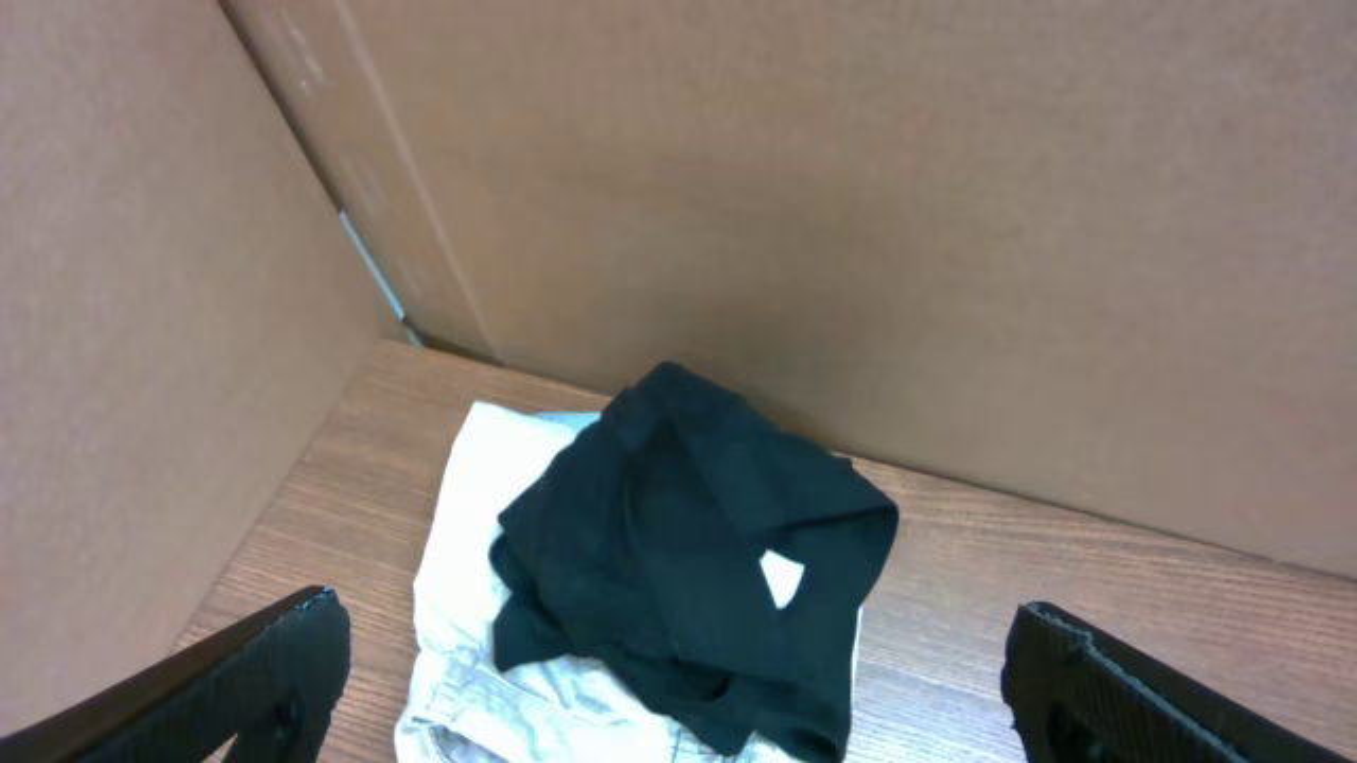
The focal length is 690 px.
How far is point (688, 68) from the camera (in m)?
0.319
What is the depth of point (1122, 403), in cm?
42.5
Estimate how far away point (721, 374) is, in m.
0.552
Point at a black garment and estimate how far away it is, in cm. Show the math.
Position in the image: (681, 488)
Endpoints: (523, 492), (855, 617)
Apparent size = √((855 − 523)² + (617 − 492)²) = 355 px
True size ≈ 21.2 cm
Distance = focal length × true size / apparent size = 690 × 21.2 / 355 = 41.2 cm
